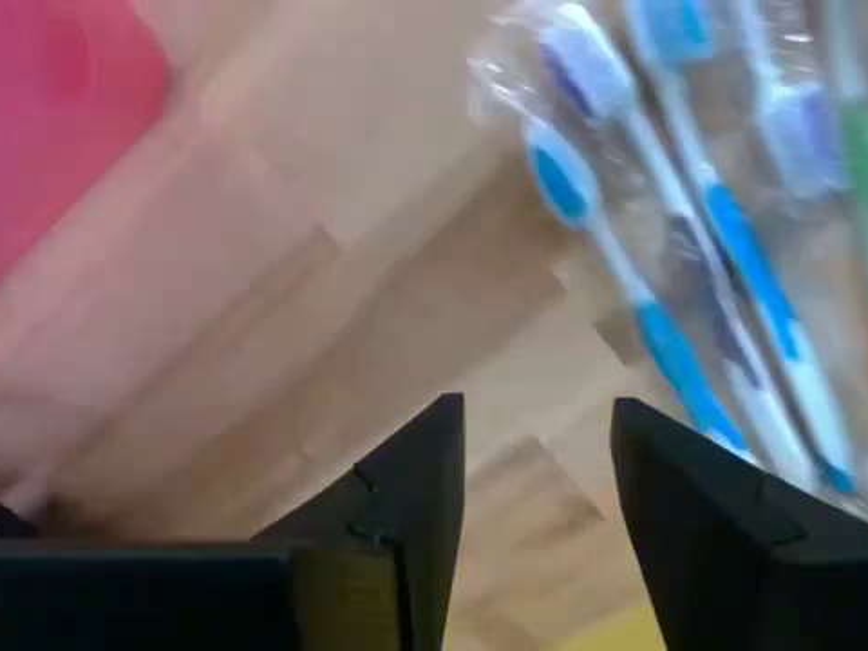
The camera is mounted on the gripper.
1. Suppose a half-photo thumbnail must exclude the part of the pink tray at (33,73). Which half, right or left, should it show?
right
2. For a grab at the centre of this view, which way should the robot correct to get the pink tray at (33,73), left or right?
left
